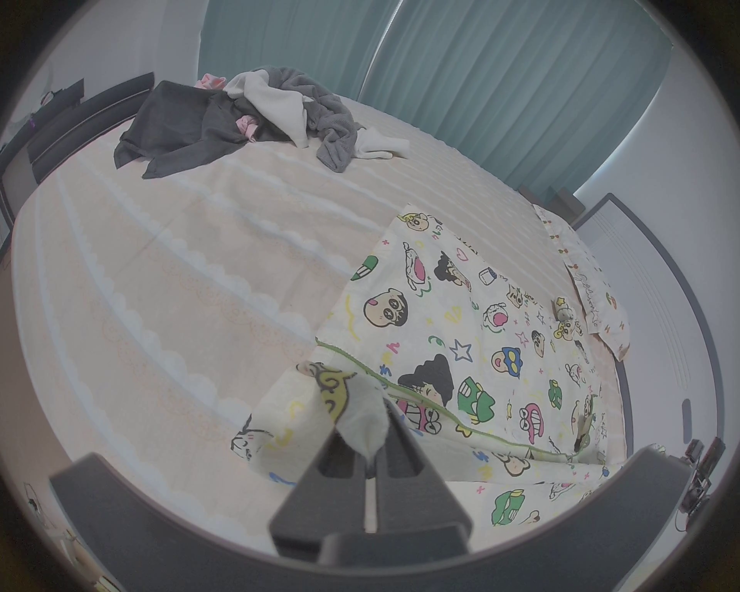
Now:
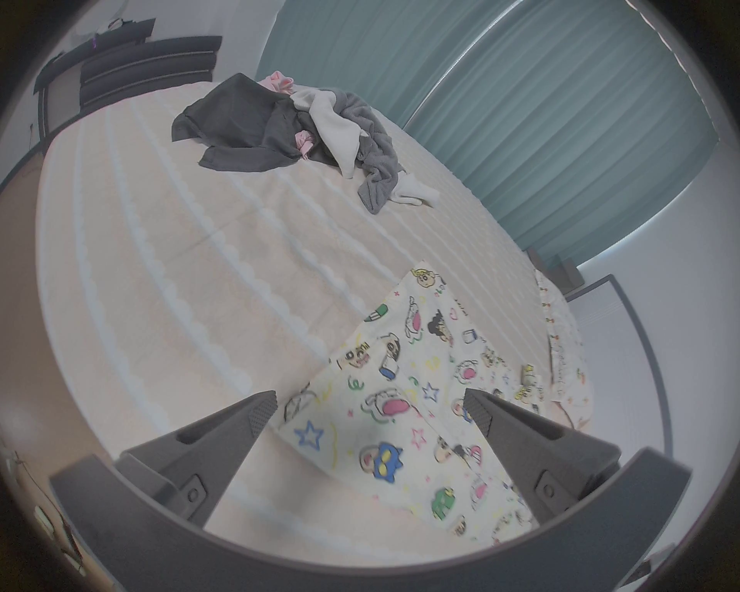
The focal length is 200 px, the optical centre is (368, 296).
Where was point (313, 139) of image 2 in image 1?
[256, 121]
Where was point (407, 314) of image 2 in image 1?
[405, 262]
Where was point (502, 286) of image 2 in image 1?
[505, 223]
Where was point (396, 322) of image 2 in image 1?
[393, 273]
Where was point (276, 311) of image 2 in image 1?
[234, 294]
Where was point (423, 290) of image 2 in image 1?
[418, 235]
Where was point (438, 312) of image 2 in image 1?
[443, 255]
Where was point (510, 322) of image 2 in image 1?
[525, 258]
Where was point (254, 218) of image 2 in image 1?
[201, 206]
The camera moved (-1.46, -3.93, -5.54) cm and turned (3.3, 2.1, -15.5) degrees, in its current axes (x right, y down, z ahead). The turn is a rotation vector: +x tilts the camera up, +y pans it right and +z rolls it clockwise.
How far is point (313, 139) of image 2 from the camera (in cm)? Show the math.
Same point in image 1: (256, 121)
Lens distortion: too large to triangulate
Depth by eye ≈ 33.9 cm
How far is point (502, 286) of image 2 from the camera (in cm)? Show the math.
Same point in image 1: (505, 223)
Lens distortion: too large to triangulate
Depth by eye ≈ 55.9 cm
